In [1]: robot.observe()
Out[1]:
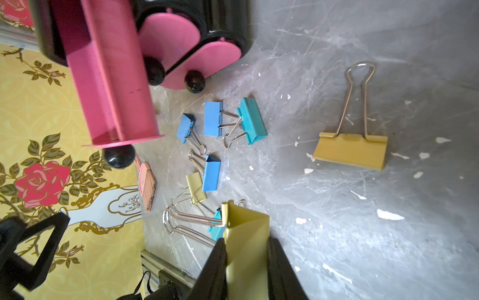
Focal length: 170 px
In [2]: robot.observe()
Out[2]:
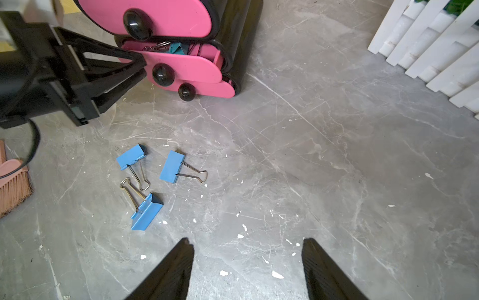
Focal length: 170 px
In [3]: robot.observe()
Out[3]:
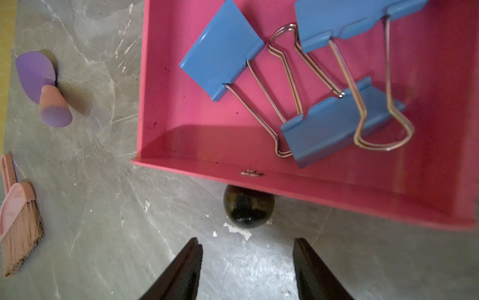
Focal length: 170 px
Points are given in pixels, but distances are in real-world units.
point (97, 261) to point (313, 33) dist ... 30 cm
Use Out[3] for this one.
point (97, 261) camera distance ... 20 cm
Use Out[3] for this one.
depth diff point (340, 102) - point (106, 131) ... -11 cm
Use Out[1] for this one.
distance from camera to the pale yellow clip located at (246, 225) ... 9 cm
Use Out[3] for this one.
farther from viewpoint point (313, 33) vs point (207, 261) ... point (207, 261)
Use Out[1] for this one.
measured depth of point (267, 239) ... 9 cm
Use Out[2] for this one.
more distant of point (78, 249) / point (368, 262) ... point (78, 249)
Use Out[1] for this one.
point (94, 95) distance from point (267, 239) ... 29 cm
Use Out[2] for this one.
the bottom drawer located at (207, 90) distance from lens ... 31 cm
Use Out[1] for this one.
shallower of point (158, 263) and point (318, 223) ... point (318, 223)
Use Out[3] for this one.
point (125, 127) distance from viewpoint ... 19 cm
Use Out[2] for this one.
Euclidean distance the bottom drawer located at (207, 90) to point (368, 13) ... 35 cm
